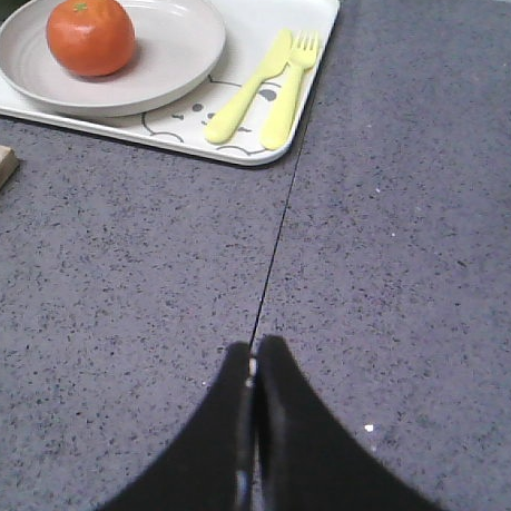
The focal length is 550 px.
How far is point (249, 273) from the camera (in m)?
0.362
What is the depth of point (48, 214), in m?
0.391
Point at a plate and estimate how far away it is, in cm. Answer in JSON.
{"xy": [180, 31], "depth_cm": 53.6}
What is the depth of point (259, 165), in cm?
42.6
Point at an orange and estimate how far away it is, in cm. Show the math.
Location: (89, 27)
Endpoints: (48, 42), (133, 27)
Size in pixels = √((133 − 48)² + (42 − 27)²) = 86 px
Actual size ≈ 6.9 cm
Depth = focal length × actual size / size in pixels = 550 × 6.9 / 86 = 44.1 cm
